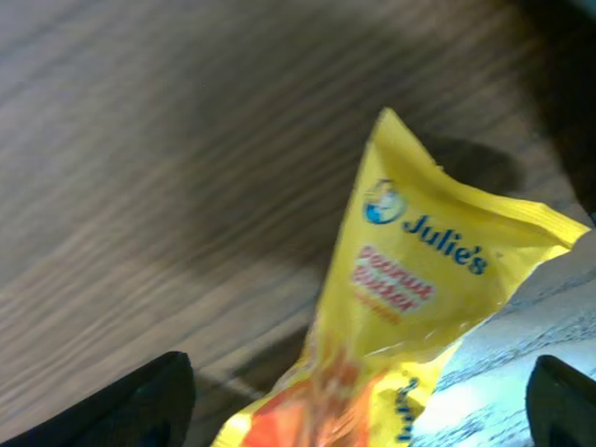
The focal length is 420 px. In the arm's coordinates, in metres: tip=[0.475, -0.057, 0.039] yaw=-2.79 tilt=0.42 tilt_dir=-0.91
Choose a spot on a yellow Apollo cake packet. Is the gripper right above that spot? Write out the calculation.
Yellow Apollo cake packet: at (443, 243)
Where the gripper would land: (360, 355)
Gap right in the picture ≈ 0.021 m
Gap up in the picture ≈ 0.030 m
Picture right, in the arm's axes = (cos(yaw), sin(yaw)) = (cos(-2.79), sin(-2.79)) = (-0.939, -0.344)
Picture up, in the arm's axes = (-sin(yaw), cos(yaw)) = (0.344, -0.939)
Move = gap right × picture right + gap up × picture up = 0.021 × (-0.939, -0.344) + 0.030 × (0.344, -0.939) = (-0.009, -0.035) m
Goal = tip + move = (0.475, -0.057) + (-0.009, -0.035) = (0.466, -0.092) m
Length of the move = √((-0.009)² + (-0.035)²) = 0.036 m
Lined up (within 0.02 m)? 0.036 ≥ 0.02, so no
